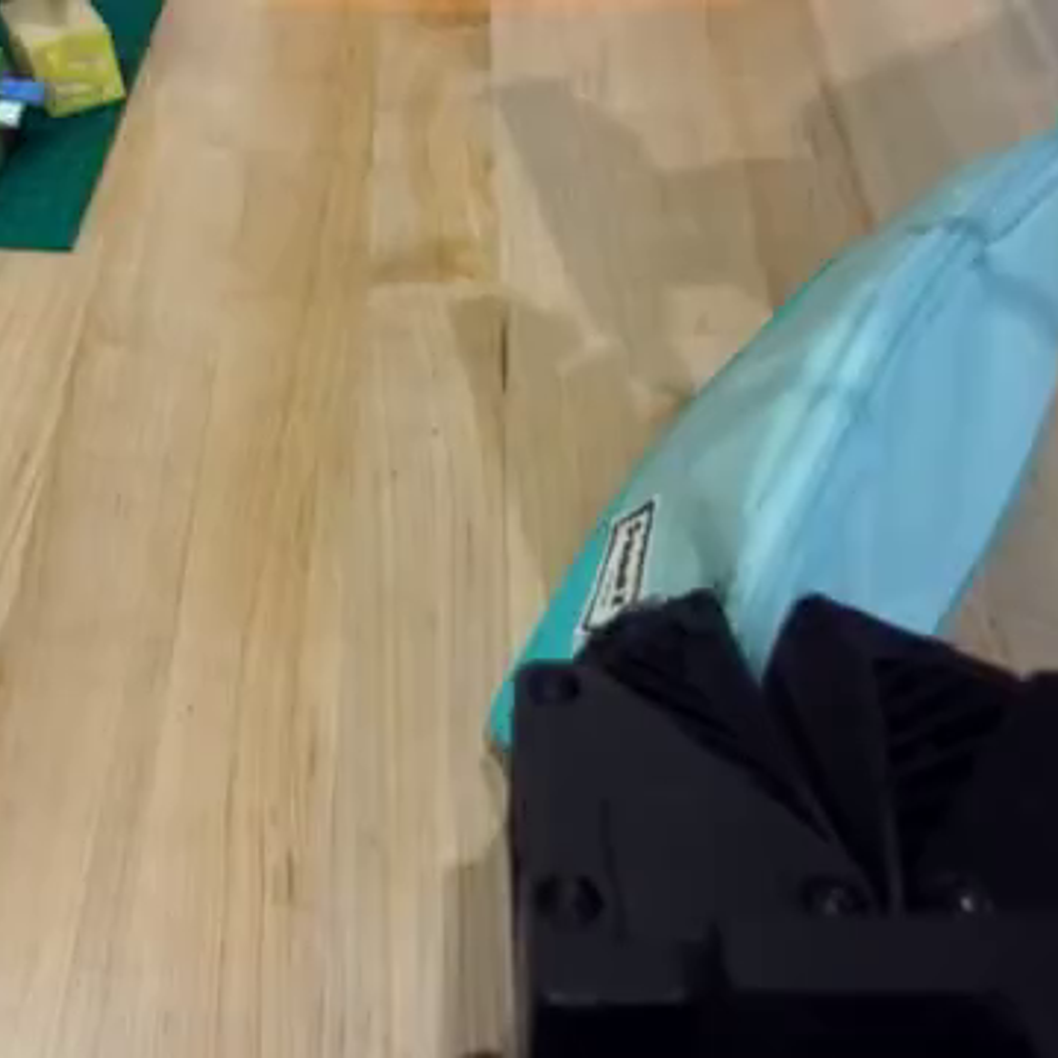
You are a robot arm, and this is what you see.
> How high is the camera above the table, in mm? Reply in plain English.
The lens's height over the table is 260 mm.
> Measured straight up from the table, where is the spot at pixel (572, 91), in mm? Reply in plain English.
The spot at pixel (572, 91) is 0 mm above the table.
